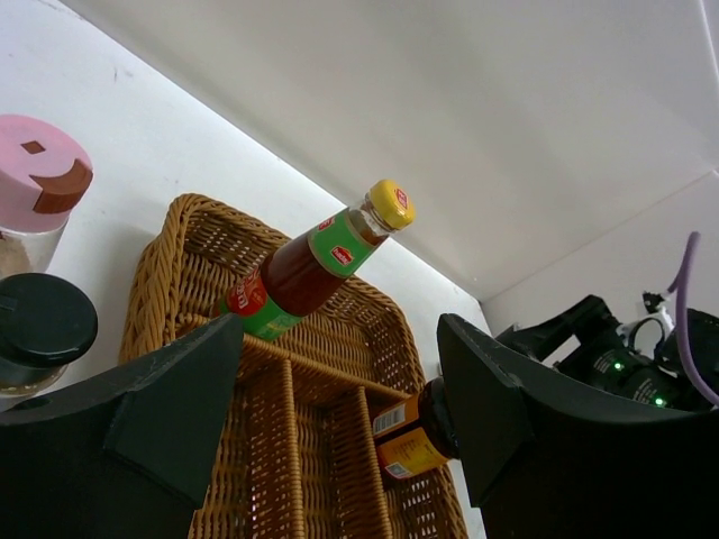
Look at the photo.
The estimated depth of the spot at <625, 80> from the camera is 646mm.
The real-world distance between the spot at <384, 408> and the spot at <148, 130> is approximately 365mm.
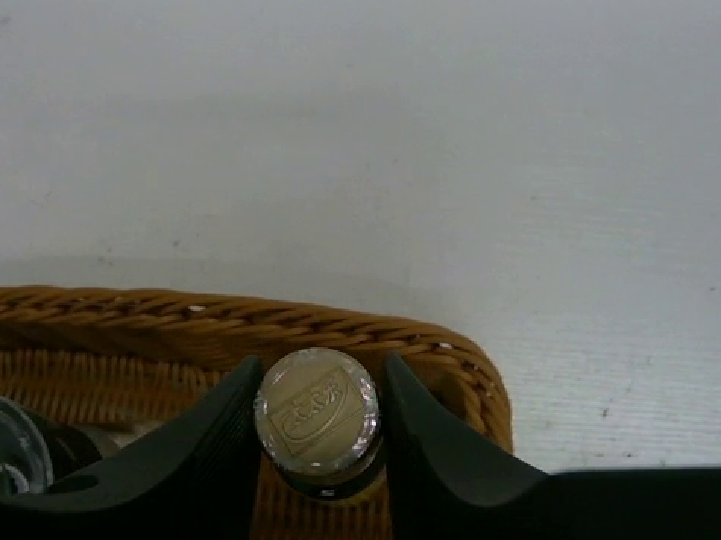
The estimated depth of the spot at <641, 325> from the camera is 284mm.
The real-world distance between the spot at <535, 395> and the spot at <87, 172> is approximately 282mm.
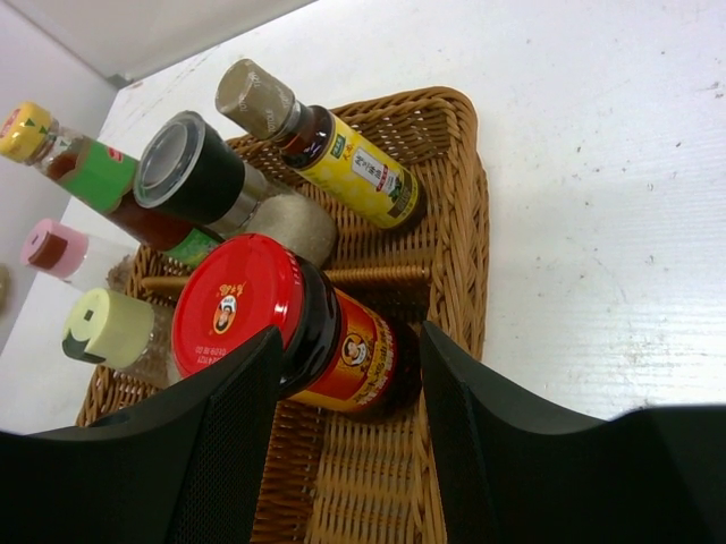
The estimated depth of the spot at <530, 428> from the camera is 63mm.
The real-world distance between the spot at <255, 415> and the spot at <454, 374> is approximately 53mm.
